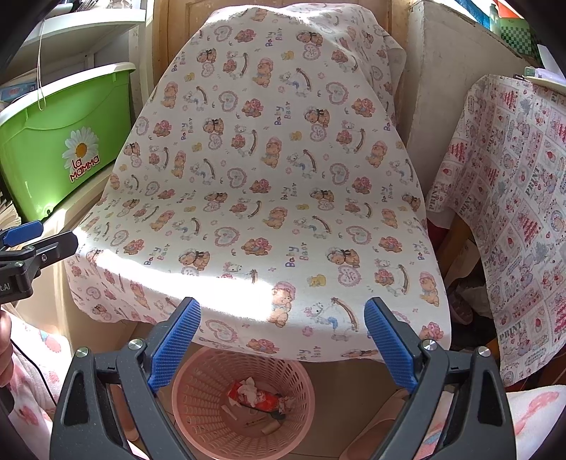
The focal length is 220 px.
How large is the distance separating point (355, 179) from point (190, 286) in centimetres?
29.4

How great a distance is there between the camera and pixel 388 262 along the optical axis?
23.4 centimetres

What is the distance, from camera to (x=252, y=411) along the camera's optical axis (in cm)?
40.9

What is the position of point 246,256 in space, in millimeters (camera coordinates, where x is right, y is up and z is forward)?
(-40, -20, 237)

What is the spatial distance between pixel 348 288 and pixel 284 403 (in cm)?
39.7

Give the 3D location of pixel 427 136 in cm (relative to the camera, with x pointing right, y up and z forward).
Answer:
(33.3, 23.5, 37.6)

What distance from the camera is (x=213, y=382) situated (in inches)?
15.30

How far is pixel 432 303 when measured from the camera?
0.187 meters

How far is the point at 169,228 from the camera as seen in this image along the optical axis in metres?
0.271

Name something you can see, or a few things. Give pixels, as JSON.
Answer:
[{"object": "pink-patterned cloth", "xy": [512, 197]}]

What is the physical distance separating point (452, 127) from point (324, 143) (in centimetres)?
34.0

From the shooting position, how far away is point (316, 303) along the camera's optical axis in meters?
0.194

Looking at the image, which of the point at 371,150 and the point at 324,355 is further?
the point at 371,150

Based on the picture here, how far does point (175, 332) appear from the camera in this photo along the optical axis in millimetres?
80

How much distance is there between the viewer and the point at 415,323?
0.171 metres

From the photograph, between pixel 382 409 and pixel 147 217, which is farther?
pixel 382 409

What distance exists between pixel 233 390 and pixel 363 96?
0.661 meters

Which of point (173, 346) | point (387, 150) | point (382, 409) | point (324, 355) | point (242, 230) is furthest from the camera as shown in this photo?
point (382, 409)
